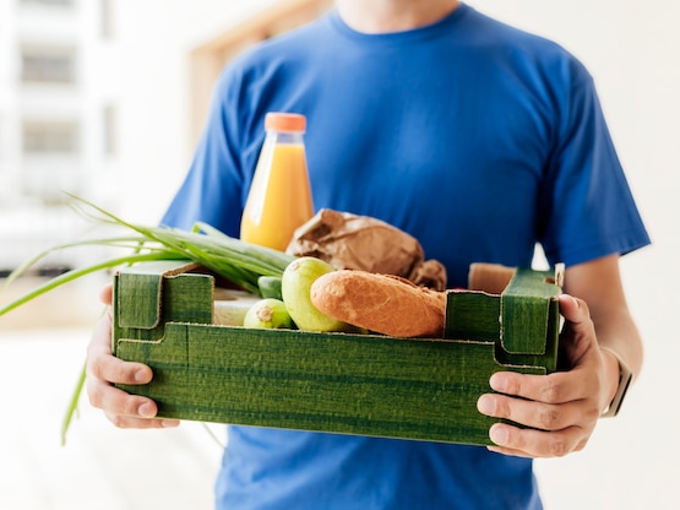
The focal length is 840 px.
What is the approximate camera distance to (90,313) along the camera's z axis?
6.83m

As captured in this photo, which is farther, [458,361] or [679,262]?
[679,262]

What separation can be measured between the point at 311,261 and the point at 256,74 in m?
0.47

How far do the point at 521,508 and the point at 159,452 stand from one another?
3250mm

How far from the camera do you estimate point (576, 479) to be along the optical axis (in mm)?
1815

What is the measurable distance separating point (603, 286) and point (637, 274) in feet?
2.10

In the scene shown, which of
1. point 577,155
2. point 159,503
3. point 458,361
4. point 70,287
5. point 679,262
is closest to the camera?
point 458,361

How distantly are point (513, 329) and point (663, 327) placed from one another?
0.98 meters

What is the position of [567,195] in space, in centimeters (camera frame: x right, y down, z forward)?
(28, -7, 103)

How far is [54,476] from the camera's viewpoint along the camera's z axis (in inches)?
146

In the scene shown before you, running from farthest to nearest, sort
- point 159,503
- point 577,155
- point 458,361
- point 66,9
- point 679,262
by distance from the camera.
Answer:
point 66,9 > point 159,503 > point 679,262 > point 577,155 > point 458,361

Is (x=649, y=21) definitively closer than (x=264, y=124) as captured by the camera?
No

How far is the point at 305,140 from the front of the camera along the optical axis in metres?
1.08

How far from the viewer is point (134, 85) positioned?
544cm

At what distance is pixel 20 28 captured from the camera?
1735 cm

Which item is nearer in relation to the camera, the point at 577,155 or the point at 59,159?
the point at 577,155

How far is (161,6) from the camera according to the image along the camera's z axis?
4824mm

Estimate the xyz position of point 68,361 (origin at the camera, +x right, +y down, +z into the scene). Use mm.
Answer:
(-1830, 713, 5618)

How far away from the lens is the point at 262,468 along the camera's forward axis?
1.07 metres

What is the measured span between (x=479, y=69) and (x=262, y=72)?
287mm

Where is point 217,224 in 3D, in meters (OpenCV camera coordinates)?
(-0.16, -0.04, 1.12)

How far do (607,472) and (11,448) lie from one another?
3.16m

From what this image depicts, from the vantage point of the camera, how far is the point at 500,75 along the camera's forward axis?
41.3 inches
